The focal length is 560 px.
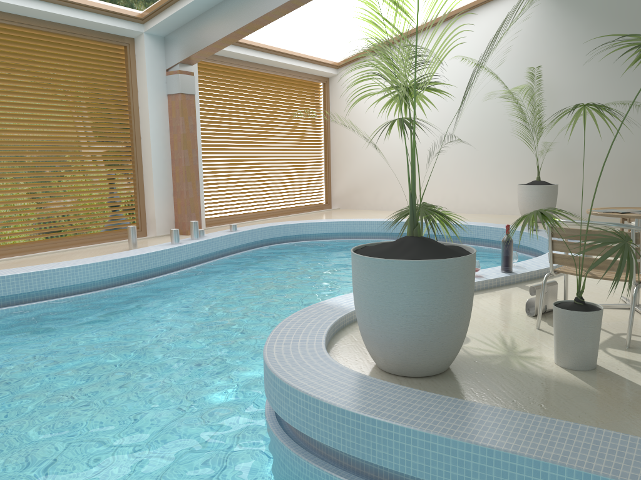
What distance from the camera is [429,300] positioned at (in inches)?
106

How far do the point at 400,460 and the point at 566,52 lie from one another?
9.66 m

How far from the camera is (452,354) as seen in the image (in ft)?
9.36

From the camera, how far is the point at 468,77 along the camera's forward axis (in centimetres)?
1093

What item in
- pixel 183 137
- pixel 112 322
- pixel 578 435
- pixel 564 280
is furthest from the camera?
pixel 183 137

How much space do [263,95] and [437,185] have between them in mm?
4025

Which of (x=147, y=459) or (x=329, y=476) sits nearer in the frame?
(x=329, y=476)

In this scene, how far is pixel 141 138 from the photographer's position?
853 centimetres

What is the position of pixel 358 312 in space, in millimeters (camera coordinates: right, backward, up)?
(203, -2923, -381)

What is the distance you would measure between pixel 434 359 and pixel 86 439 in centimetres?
182

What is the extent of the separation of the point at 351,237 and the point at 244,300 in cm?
445

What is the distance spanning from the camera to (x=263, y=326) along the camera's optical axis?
4.71m

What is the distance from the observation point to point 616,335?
11.4ft

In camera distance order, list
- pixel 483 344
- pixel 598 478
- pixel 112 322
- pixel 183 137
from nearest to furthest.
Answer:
pixel 598 478 → pixel 483 344 → pixel 112 322 → pixel 183 137

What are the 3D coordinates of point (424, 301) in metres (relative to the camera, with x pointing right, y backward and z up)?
(0.50, -2.69, -0.30)

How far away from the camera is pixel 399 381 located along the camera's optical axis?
9.30ft

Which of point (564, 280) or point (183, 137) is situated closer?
point (564, 280)

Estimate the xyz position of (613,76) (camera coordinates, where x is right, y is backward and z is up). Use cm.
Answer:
(503, -955, 282)

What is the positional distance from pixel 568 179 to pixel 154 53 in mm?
7458

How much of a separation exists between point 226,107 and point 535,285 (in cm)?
777

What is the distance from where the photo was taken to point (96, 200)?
826 cm

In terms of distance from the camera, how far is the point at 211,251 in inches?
308
